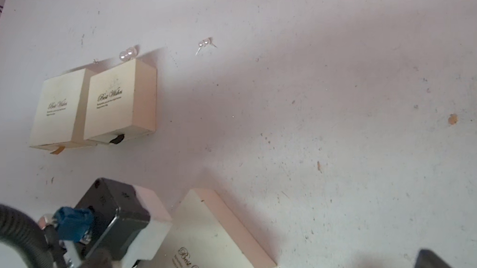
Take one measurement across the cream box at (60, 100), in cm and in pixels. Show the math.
Physical span ~ 9.8 cm
Edge pixels: (59, 75), (62, 146)
Span in the image = sqrt((62 - 59)**2 + (146 - 75)**2) = 71 px
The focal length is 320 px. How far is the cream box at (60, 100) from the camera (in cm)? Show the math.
Distance from the camera = focal length * physical span / span in the image = 320 * 9.8 / 71 = 44.2 cm
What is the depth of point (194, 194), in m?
0.297
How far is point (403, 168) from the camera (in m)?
0.251
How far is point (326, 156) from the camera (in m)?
0.281
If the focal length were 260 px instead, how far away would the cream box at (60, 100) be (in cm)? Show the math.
Distance from the camera = focal length * physical span / span in the image = 260 * 9.8 / 71 = 35.9 cm
